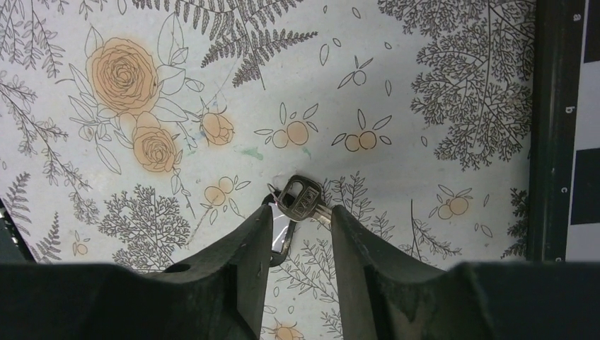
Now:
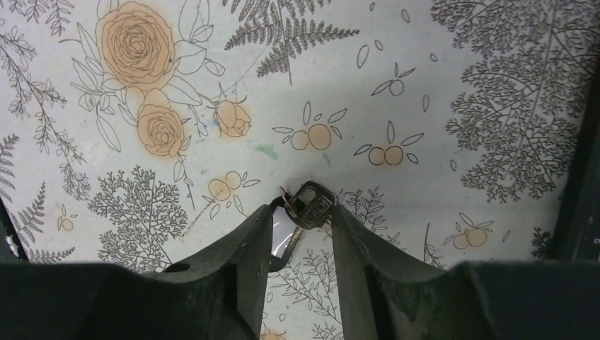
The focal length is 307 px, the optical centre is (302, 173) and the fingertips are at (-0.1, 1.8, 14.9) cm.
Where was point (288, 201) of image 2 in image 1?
[277, 197]
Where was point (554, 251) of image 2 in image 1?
[530, 209]
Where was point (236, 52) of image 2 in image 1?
[211, 68]
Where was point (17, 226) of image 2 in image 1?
[37, 257]
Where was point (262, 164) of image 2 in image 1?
[250, 166]
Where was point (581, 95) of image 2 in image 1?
[528, 59]
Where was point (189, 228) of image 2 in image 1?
[193, 236]
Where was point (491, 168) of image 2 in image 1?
[459, 139]
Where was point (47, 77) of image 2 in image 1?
[48, 116]
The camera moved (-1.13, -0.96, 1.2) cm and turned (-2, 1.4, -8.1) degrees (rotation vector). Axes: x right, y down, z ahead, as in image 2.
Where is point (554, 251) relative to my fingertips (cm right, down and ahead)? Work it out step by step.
Same point in image 1: (530, 209)
Lens distortion: small
Corrected for the turn = (530, 209) rotated by (2, -1.4, 8.1) degrees = (511, 228)
Disparity in x = 511 − 554 = -43 px
Pixels from centre = 511 − 302 = 209 px
Depth = (focal length × move right − pixels from centre × move ahead) ÷ disparity = (307 × (-1.13) − 209 × 1.2) ÷ (-43) = (-346.91 − 250.8) ÷ (-43) = -597.71 ÷ (-43) = 13.9 cm
Right of the camera ≈ 11.6 cm
Down from the camera ≈ 3.6 cm
From the fingertips = (right, down, depth) − fingertips = (11.6, 3.6, 13.9) − (-0.1, 1.8, 14.9) = (11.7, 1.8, -1.0) cm
Between the fingers? no
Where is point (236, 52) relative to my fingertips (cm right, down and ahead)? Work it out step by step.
Same point in image 1: (211, 68)
Lens distortion: small
Corrected for the turn = (211, 68) rotated by (2, -1.4, 8.1) degrees = (218, 42)
Disparity in x = 218 − 236 = -18 px
Pixels from centre = 218 − 302 = -84 px
Depth = (focal length × move right − pixels from centre × move ahead) ÷ disparity = (307 × (-1.13) − (-84) × 1.2) ÷ (-18) = (-346.91 − (-100.8)) ÷ (-18) = -246.11 ÷ (-18) = 13.7 cm
Right of the camera = (x − centre x) × depth ÷ focal length = (236 − 302) × 13.7 ÷ 307 = -2.9 cm
Down from the camera = (y − centre y) × depth ÷ focal length = (52 − 173) × 13.7 ÷ 307 = -5.4 cm
From the fingertips = (right, down, depth) − fingertips = (-2.9, -5.4, 13.7) − (-0.1, 1.8, 14.9) = (-2.8, -7.2, -1.2) cm
Between the fingers? no
